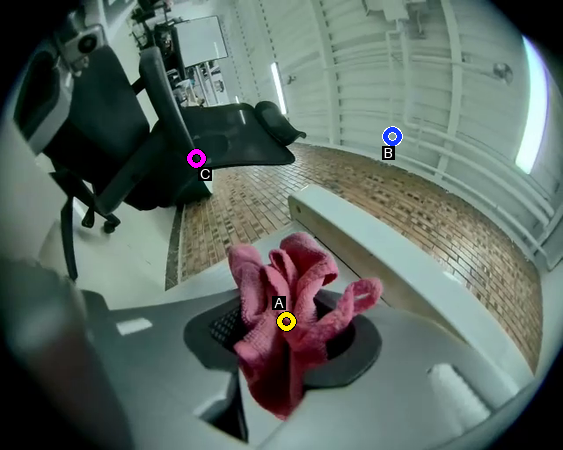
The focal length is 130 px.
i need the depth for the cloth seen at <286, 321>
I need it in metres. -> 0.063 meters
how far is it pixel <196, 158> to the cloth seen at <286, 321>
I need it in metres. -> 0.298 meters
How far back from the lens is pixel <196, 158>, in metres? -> 0.223 meters
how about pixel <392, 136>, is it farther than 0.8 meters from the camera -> Yes
